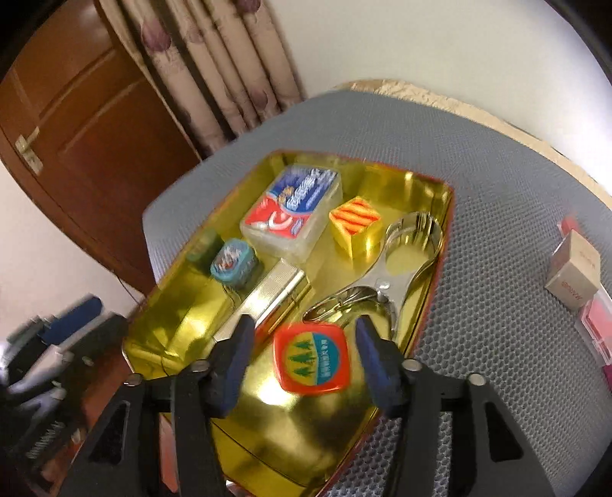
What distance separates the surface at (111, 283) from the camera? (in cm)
About 75.1 centimeters.
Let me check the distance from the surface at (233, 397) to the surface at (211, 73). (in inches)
About 28.7 inches.
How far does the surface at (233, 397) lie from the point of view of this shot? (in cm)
About 7.1 centimeters.
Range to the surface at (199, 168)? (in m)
Its depth is about 0.370 meters.
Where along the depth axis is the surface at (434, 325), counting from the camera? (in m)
Roughly 0.136 meters from the viewpoint.
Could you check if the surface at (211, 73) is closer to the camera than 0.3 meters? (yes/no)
no
